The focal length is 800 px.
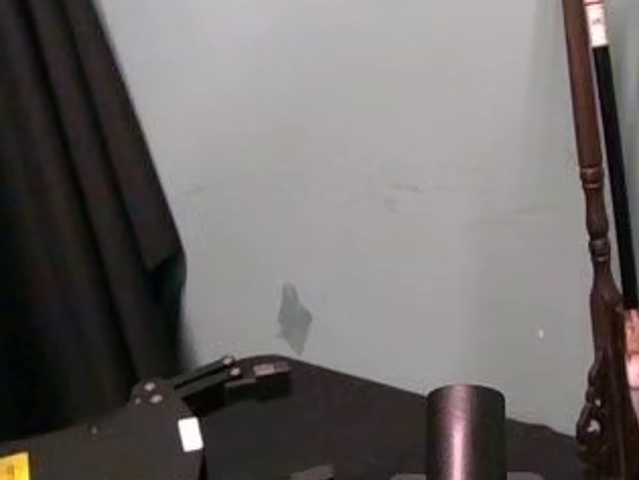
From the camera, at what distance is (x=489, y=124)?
55.1 cm

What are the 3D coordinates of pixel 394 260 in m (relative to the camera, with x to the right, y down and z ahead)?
(0.065, 0.017, 0.677)

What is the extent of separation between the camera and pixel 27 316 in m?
0.988

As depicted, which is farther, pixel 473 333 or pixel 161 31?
pixel 161 31

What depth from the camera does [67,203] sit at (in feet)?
3.150

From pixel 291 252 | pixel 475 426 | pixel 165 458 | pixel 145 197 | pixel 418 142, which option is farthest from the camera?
pixel 145 197

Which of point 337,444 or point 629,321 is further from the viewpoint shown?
point 337,444

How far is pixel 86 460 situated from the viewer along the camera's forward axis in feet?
1.185

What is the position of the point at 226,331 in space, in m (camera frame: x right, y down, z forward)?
(-0.108, 0.109, 0.974)

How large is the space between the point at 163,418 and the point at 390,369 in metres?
0.371

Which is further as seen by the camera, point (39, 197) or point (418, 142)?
point (39, 197)

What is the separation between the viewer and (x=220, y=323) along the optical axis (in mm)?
977

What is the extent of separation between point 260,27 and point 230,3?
0.052m

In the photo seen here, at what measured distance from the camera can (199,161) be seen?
90.8 cm

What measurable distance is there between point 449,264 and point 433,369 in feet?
0.338

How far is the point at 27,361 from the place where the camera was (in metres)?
1.006

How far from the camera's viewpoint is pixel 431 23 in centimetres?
57.0

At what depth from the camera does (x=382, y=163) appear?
65.5 cm

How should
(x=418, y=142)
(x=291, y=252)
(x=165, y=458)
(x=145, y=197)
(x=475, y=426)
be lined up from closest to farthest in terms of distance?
(x=475, y=426) → (x=165, y=458) → (x=418, y=142) → (x=291, y=252) → (x=145, y=197)

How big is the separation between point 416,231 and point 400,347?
117 millimetres

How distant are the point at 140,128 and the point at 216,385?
651mm

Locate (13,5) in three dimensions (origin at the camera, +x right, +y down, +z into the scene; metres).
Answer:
(-0.335, -0.261, 0.938)

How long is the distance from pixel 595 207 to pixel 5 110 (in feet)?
2.423
